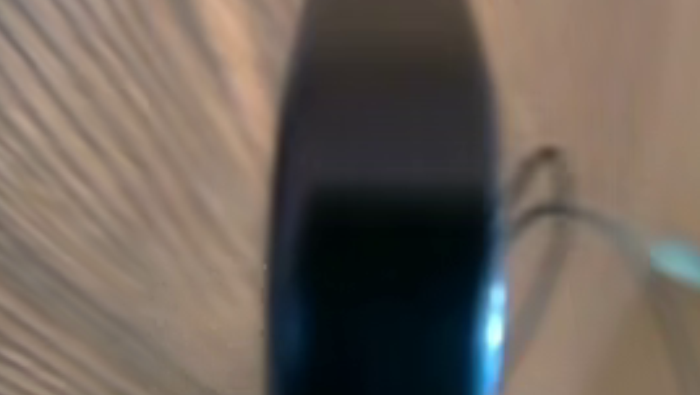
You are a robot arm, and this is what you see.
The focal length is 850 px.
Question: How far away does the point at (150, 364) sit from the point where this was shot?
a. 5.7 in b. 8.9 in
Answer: b. 8.9 in

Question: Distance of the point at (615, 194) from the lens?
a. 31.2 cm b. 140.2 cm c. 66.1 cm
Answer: c. 66.1 cm

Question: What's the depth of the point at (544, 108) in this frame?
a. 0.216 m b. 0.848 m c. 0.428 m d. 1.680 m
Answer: c. 0.428 m

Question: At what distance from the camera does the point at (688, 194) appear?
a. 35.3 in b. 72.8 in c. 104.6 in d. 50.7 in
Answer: a. 35.3 in

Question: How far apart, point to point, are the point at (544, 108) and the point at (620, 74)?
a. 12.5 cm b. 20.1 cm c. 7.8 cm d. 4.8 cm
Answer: a. 12.5 cm

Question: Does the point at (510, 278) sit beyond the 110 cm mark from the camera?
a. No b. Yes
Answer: a. No

